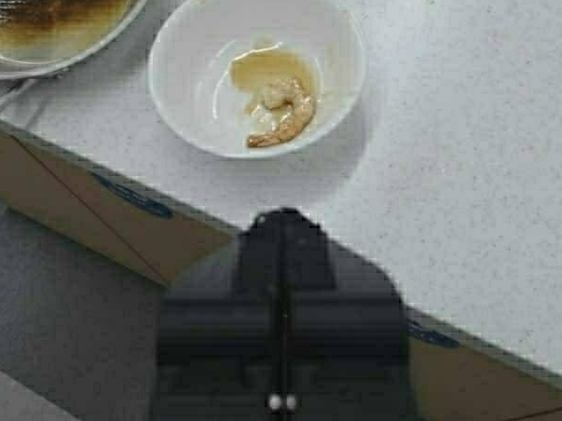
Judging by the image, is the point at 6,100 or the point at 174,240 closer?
the point at 6,100

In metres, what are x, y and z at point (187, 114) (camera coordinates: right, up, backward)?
(-0.065, 0.067, -0.418)

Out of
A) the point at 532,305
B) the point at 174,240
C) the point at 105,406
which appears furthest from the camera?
the point at 105,406

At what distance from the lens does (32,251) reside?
1373 millimetres

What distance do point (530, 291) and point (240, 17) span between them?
27.1 cm

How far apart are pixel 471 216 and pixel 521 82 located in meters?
0.107

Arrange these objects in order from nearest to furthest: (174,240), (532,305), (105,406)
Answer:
(532,305), (174,240), (105,406)

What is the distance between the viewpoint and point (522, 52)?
414 millimetres

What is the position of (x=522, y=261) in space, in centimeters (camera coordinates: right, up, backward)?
(14.9, -3.2, -36.5)

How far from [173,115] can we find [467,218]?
8.11 inches

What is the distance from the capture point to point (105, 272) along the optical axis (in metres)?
1.335

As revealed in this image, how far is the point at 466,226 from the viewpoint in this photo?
0.377 metres

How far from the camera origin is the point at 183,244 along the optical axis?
677 mm

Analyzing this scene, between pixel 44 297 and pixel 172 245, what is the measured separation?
2.408 feet

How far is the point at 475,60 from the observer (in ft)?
1.366

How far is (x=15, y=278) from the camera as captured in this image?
1356 millimetres

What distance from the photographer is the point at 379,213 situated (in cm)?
38.8

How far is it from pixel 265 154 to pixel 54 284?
1.097 meters

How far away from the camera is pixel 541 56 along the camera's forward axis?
411 millimetres

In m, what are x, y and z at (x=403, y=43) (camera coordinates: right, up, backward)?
(0.089, 0.122, -0.430)

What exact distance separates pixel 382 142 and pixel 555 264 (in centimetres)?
13.4
